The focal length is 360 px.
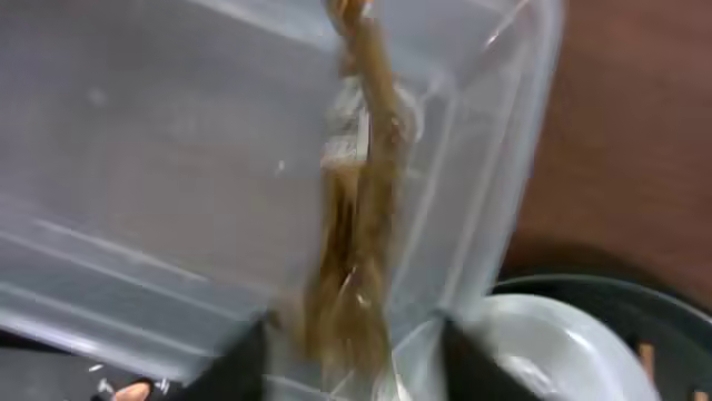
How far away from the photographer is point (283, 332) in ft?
0.723

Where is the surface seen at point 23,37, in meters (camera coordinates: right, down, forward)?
(-0.214, -0.105, 0.230)

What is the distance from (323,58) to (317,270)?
0.139 meters

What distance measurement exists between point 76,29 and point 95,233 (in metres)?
0.134

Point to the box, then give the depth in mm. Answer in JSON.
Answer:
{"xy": [167, 167], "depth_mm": 230}

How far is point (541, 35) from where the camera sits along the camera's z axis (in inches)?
10.30

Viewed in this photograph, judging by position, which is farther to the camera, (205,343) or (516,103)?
(516,103)

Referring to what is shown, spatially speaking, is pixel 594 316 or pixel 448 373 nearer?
pixel 448 373

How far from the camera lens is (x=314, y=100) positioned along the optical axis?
0.240 m

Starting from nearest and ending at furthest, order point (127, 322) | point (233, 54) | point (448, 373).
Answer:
point (448, 373) → point (127, 322) → point (233, 54)

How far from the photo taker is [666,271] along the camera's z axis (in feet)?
0.825

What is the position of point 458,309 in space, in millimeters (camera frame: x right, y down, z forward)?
(61, 64, 215)

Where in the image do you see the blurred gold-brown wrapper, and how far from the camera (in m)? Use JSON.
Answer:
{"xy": [356, 223], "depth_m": 0.218}

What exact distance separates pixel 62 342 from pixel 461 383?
0.816 ft

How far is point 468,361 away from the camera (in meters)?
0.066

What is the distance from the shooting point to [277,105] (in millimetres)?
239

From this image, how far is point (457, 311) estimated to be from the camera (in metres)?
0.216

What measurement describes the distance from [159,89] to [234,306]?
148mm

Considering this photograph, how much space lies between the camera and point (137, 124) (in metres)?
0.231
